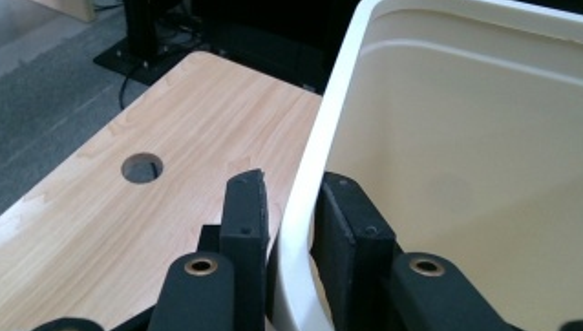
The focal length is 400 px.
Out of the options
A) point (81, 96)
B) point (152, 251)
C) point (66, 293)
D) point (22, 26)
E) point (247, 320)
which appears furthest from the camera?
point (22, 26)

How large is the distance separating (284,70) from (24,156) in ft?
3.21

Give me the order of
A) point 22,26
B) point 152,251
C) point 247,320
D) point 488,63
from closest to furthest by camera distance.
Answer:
1. point 247,320
2. point 488,63
3. point 152,251
4. point 22,26

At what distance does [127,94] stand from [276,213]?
1265mm

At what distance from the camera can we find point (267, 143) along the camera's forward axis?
521mm

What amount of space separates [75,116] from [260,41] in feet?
2.44

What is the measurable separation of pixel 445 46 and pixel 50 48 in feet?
6.09

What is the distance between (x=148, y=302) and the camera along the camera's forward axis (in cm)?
35.7

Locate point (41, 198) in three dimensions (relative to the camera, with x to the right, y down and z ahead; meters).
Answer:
(-0.277, 0.036, 0.410)

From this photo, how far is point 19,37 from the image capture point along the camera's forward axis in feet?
5.39

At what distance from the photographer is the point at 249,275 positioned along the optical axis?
7.7 centimetres

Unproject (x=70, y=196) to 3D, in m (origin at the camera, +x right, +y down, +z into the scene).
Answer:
(-0.247, 0.034, 0.417)

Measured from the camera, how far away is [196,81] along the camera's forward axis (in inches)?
22.89

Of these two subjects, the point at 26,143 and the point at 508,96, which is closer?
the point at 508,96

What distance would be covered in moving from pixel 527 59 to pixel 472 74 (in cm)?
2.4

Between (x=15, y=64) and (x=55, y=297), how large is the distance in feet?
5.18

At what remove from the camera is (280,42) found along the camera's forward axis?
1496 millimetres

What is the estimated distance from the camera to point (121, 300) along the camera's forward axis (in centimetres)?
35.3

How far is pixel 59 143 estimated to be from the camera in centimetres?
128.4

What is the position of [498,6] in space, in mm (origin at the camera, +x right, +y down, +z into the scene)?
(93, -72, 191)

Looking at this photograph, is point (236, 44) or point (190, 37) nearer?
point (236, 44)

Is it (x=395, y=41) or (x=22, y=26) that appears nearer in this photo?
(x=395, y=41)

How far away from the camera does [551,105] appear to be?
0.21 metres
